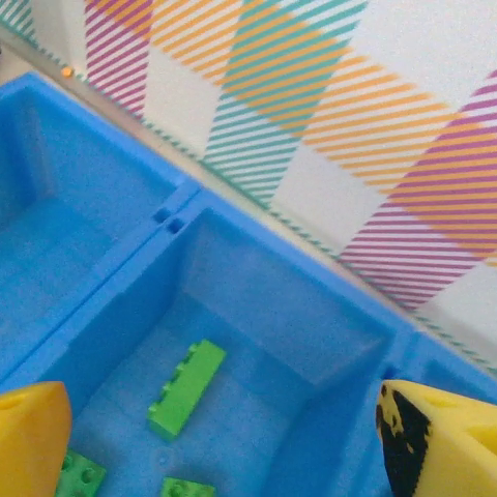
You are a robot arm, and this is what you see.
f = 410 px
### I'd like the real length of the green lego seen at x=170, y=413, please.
6.6 centimeters.

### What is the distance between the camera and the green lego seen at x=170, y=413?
25.4 centimeters.

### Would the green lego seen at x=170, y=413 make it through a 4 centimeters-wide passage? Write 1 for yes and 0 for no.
1

